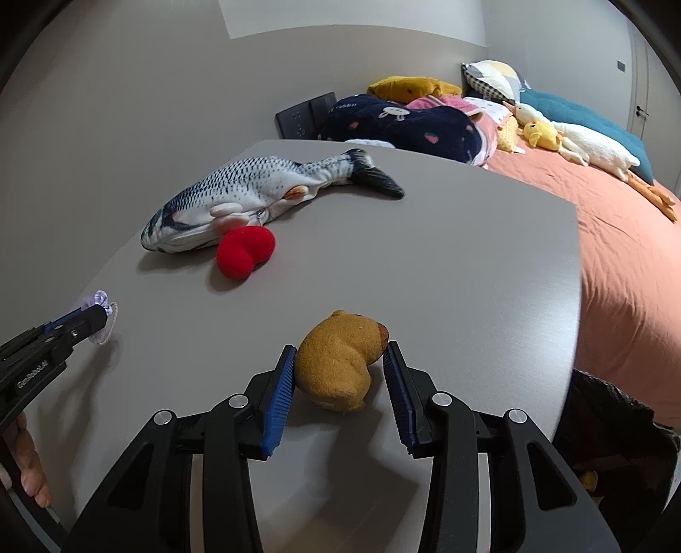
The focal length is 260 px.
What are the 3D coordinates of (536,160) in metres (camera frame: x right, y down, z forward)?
(0.798, -0.515, 0.751)

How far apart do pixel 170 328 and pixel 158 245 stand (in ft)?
0.30

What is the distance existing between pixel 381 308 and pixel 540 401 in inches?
4.29

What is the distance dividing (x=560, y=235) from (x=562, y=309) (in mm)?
80

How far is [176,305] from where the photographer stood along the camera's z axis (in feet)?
0.61

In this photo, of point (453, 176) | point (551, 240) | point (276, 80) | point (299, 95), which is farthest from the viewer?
point (299, 95)

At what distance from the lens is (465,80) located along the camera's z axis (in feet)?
3.55

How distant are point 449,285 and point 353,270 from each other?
63 millimetres

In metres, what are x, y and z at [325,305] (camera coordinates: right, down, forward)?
(-0.010, 0.012, 0.161)

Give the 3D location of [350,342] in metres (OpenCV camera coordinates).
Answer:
(0.004, 0.024, 0.110)

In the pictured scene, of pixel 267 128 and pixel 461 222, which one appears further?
pixel 267 128

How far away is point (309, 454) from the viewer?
107 mm

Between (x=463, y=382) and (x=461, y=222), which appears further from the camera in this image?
(x=461, y=222)

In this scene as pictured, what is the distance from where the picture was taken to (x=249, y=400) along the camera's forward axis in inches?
2.99

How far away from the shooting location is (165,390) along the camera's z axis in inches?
5.45

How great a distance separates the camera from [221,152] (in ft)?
1.20

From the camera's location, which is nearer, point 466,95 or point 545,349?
point 545,349

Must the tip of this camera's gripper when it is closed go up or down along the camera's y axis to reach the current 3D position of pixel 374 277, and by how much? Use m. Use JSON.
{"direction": "up", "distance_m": 0.042}

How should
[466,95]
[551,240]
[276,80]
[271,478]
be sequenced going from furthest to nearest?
1. [466,95]
2. [276,80]
3. [551,240]
4. [271,478]

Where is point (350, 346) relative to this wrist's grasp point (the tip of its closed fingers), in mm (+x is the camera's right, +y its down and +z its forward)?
(3, -11, -19)

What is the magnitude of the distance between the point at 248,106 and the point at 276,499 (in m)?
0.51

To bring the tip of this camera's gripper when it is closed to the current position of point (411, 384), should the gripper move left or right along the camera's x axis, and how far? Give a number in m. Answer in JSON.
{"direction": "right", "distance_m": 0.024}

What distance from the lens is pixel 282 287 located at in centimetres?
17.6

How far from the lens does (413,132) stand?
347mm

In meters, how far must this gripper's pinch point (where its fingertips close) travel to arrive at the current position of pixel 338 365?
0.03

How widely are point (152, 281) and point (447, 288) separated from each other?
0.26 meters

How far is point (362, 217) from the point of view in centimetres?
20.8
